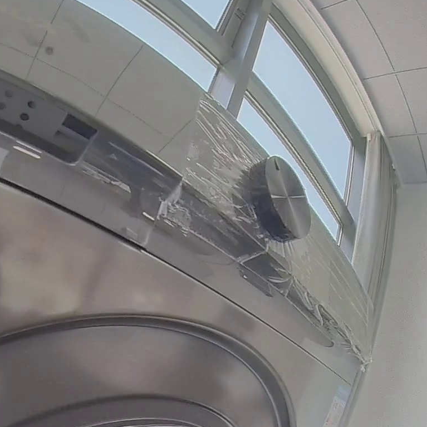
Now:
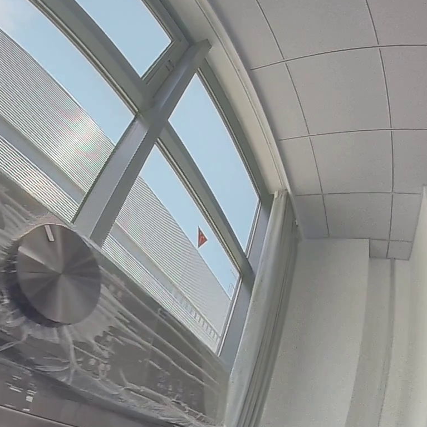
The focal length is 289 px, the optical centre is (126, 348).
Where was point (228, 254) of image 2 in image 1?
[326, 203]
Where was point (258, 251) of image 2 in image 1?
[357, 199]
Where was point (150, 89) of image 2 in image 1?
[227, 40]
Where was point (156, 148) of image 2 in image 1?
[245, 98]
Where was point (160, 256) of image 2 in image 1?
hidden
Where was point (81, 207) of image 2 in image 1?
hidden
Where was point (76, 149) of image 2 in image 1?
hidden
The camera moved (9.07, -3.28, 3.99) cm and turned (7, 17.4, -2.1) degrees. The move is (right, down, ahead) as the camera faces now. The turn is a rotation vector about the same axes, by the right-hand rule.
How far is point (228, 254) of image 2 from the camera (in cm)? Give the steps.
Match in image 1: (326, 203)
Lens distortion: too large to triangulate
Depth by eye ≈ 198.2 cm
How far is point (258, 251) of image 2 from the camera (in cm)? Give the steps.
Match in image 1: (357, 199)
Lens distortion: too large to triangulate
Depth by eye ≈ 216.7 cm
